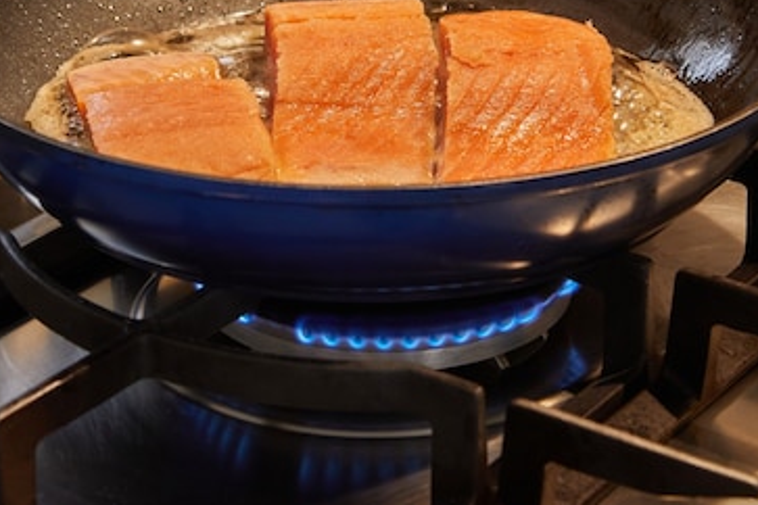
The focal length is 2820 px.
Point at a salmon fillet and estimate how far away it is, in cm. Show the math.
Pixel: (176, 115)
Endpoints: (69, 82), (270, 145)
Size in pixels = sqrt((270 - 69)^2 + (145 - 82)^2) = 211 px
Actual size ≈ 6.7 cm
Depth = focal length * actual size / size in pixels = 2820 * 6.7 / 211 = 89.5 cm
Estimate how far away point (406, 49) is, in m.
0.95
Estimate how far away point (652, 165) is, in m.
0.81
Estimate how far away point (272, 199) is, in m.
0.80
